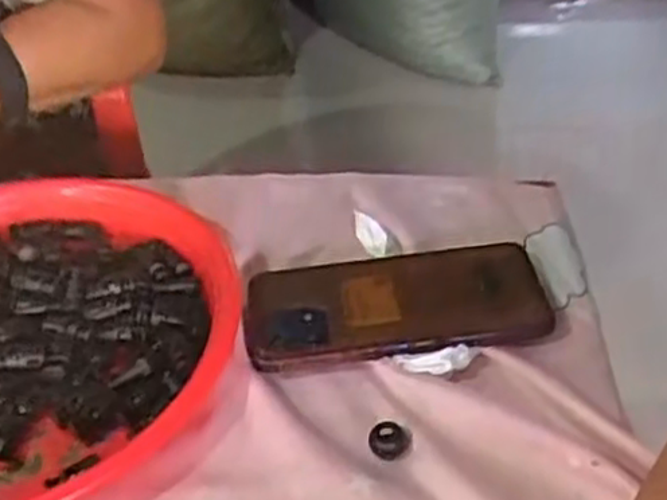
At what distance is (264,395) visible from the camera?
46.0 cm

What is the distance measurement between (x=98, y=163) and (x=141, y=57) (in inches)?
4.39

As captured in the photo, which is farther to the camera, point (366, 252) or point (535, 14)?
point (535, 14)

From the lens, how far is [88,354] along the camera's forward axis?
1.572 ft

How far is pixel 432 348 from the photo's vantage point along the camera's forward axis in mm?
471

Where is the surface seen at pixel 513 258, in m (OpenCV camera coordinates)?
(0.106, 0.005, 0.524)

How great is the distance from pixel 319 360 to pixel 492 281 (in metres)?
0.109

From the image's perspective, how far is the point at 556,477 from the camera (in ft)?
1.343

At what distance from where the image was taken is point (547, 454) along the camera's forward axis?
41.4 centimetres

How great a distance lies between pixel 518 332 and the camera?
482 millimetres

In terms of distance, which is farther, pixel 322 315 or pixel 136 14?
pixel 136 14

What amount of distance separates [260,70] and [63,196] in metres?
1.393

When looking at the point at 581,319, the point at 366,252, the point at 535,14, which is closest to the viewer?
the point at 581,319

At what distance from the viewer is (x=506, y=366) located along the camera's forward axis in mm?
465

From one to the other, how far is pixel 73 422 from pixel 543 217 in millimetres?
305

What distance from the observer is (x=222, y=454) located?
0.435m

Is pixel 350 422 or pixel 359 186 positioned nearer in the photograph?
pixel 350 422

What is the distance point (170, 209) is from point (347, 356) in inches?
6.28

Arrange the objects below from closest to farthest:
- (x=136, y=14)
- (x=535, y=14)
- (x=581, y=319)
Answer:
1. (x=581, y=319)
2. (x=136, y=14)
3. (x=535, y=14)

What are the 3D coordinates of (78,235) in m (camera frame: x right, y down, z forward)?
(-0.159, -0.009, 0.565)

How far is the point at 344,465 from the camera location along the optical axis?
424 millimetres

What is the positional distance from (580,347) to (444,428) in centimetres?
9.1

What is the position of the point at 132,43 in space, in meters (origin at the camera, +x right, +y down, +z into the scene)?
(-0.172, -0.177, 0.774)
